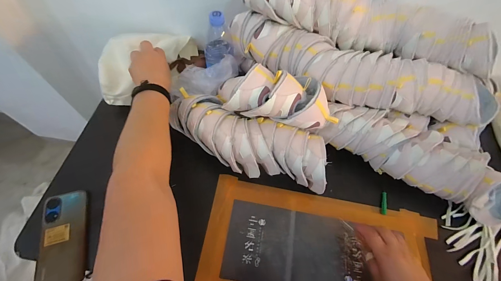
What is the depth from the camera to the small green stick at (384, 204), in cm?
49.2
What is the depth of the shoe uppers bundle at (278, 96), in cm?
43.6
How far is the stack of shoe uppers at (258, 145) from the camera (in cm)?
47.7
